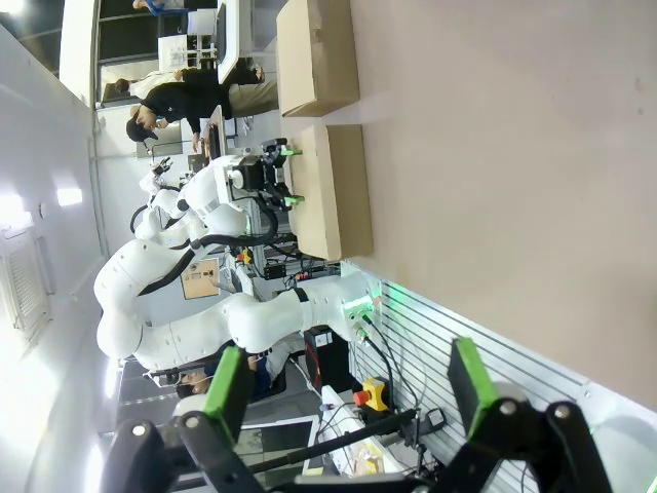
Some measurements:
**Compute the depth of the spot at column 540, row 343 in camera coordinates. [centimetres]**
36.3 centimetres

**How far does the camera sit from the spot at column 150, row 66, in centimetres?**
520.6 centimetres

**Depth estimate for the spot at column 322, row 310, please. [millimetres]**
962 millimetres

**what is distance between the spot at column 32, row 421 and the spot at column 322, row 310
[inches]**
98.7 inches

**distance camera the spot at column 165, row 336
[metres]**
0.832 metres

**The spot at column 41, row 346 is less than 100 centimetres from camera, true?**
no

